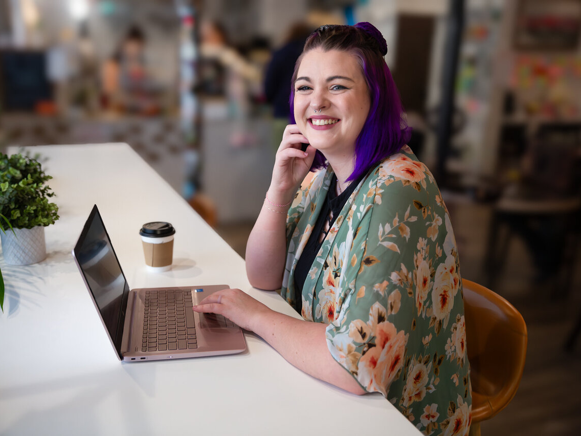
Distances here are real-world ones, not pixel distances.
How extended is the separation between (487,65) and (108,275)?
9.46ft

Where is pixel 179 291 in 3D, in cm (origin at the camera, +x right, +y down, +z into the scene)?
(-25, 17, 119)

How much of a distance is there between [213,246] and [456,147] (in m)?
2.42

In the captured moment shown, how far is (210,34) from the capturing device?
3919 mm

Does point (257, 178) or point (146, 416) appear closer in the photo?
point (146, 416)

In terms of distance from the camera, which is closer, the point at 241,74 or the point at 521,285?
the point at 521,285

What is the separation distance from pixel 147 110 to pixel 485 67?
2.42m

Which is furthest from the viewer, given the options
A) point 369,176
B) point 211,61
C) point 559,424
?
point 211,61

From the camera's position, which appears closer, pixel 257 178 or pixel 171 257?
pixel 171 257

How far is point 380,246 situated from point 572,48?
2.98 metres

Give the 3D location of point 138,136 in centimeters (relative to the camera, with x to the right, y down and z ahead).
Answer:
(-116, -62, 401)

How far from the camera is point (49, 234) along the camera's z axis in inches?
59.1

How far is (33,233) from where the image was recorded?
4.16 ft

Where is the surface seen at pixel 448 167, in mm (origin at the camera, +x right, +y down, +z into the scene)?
(1060, -342, 3493)

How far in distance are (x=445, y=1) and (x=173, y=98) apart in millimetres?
2075

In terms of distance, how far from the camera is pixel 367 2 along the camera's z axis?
11.6ft

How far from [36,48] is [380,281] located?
3.49m

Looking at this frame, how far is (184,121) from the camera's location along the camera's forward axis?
4.09 m

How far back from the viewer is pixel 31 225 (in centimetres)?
125

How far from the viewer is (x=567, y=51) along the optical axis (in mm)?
3195

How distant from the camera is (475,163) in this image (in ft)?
11.3

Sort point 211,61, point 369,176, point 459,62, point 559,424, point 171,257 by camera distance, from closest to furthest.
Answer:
1. point 369,176
2. point 171,257
3. point 559,424
4. point 459,62
5. point 211,61

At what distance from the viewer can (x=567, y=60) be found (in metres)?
3.20
